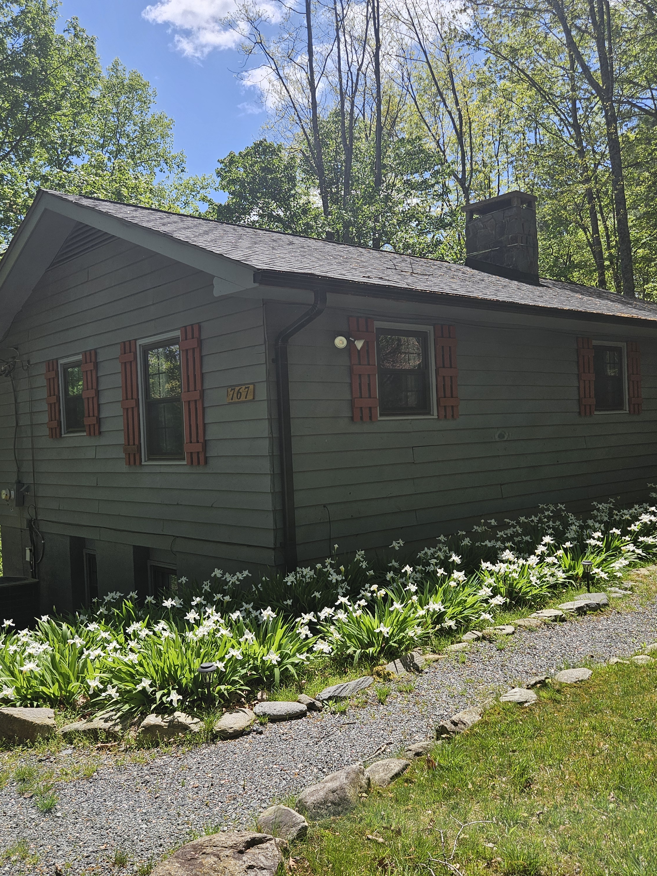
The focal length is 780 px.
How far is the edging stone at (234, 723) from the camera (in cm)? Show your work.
Edges: (213, 729), (255, 718)
Physical span ≈ 24.1 cm
Apparent span = √((255 - 213)² + (729 - 718)²) = 43 px
Distance from the camera = focal length × physical span / apparent span = 780 × 24.1 / 43 = 437.2 cm
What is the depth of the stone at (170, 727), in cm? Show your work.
Edges: (138, 729), (201, 723)
Physical span ≈ 35.2 cm
Apparent span = √((201 - 138)² + (729 - 723)²) = 63 px
Distance from the camera = focal length × physical span / apparent span = 780 × 35.2 / 63 = 435.8 cm
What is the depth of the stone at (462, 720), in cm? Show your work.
Edges: (435, 734), (483, 711)
Physical span ≈ 26.6 cm
Apparent span = √((483 - 435)² + (734 - 711)²) = 53 px
Distance from the camera = focal length × physical span / apparent span = 780 × 26.6 / 53 = 391.5 cm
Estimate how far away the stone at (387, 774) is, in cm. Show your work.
Edges: (369, 781), (409, 762)
Physical span ≈ 20.5 cm
Apparent span = √((409 - 369)² + (781 - 762)²) = 44 px
Distance from the camera = focal length × physical span / apparent span = 780 × 20.5 / 44 = 363.4 cm
